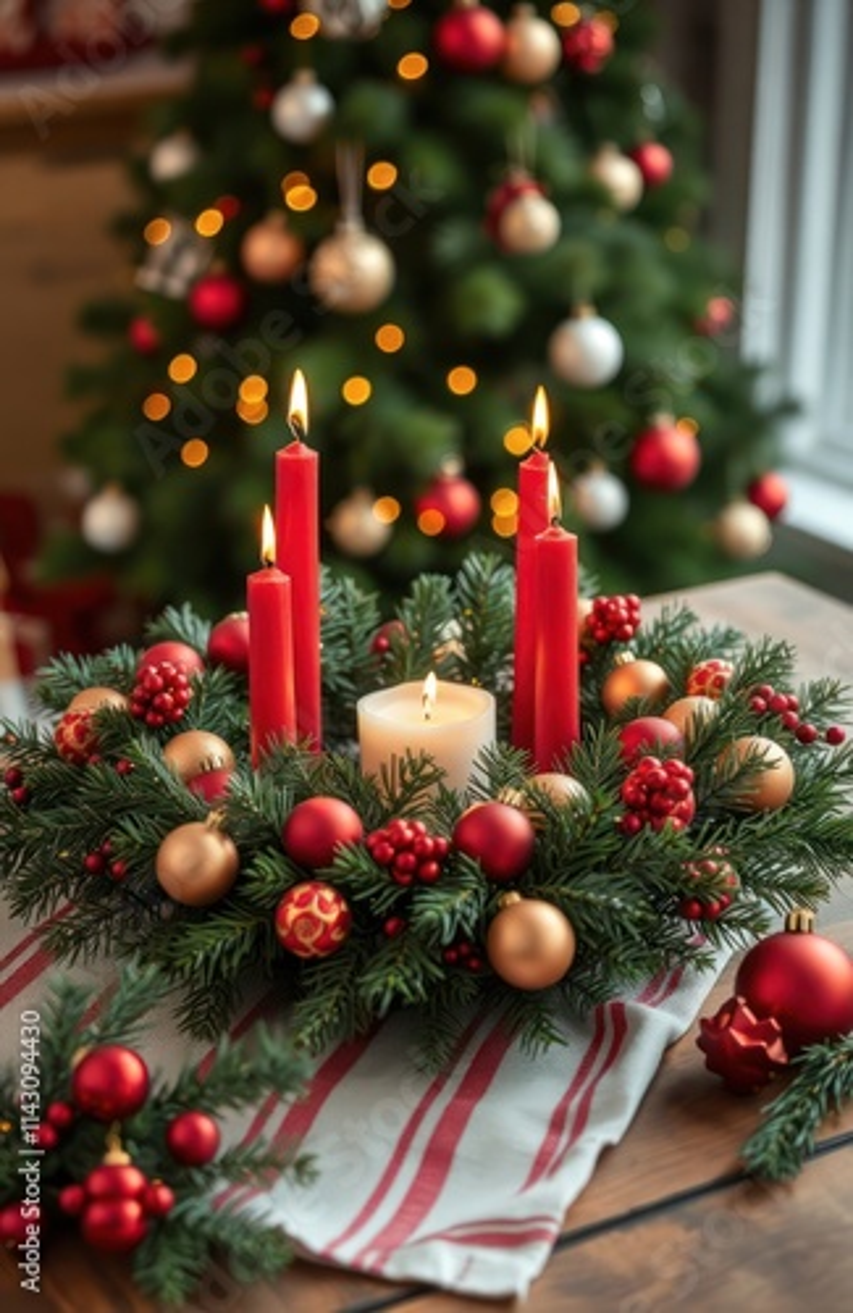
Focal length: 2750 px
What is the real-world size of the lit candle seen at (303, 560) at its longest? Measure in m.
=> 0.19
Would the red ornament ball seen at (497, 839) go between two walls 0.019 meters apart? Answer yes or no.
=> No.
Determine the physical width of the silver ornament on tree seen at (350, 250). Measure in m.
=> 0.07
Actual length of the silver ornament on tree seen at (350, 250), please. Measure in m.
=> 0.15
